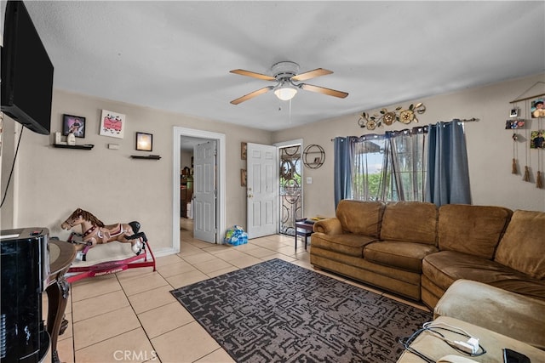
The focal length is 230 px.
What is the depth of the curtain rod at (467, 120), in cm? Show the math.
Endpoints: (453, 120), (478, 118)
Actual size ≈ 32.6 cm
Apparent size = √((478 − 453)² + (120 − 118)²) = 25 px
Depth = focal length × actual size ÷ apparent size = 230 × 32.6 ÷ 25 = 299.9 cm
